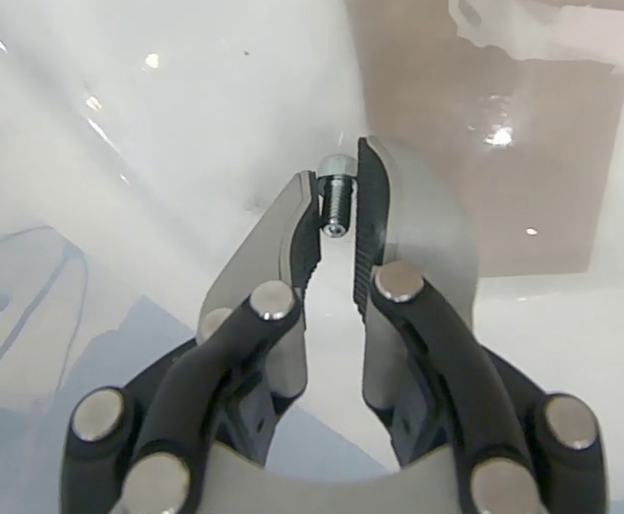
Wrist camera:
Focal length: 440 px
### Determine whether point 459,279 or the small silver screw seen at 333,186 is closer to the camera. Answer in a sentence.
In the depth comparison of point 459,279 and the small silver screw seen at 333,186, the closer one is point 459,279.

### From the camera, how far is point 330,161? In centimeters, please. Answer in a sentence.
The depth of point 330,161 is 12 centimeters.

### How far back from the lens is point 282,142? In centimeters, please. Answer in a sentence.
Point 282,142 is at a depth of 12 centimeters.

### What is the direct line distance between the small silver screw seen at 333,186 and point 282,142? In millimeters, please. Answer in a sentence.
As the crow flies, the small silver screw seen at 333,186 to point 282,142 is 19 millimeters.

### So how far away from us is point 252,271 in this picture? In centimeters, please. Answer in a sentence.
From where the picture was taken, point 252,271 is about 10 centimeters away.

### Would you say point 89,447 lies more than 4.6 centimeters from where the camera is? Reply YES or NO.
YES

